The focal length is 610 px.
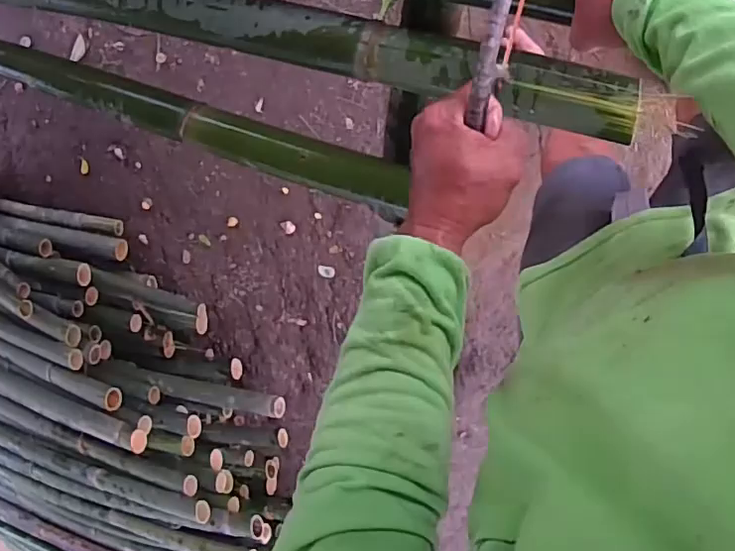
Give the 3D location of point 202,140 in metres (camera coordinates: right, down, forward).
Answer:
(-0.191, -0.142, 0.660)

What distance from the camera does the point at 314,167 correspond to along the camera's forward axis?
623 millimetres

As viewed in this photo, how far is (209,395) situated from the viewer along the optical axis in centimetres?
139.4

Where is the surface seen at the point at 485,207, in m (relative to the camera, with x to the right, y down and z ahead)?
(0.077, -0.045, 0.391)

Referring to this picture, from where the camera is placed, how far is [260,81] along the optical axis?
1.322 meters

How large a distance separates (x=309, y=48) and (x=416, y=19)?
10.4 cm

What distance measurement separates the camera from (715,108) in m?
0.293

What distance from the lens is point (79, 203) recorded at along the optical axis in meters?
1.719

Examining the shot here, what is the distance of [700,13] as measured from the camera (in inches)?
11.95

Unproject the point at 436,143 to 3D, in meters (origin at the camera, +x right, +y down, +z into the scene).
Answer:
(0.044, -0.084, 0.386)

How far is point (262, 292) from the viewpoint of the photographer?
1.619 m

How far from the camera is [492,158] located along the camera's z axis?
380 millimetres

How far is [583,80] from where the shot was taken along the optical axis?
1.504 feet
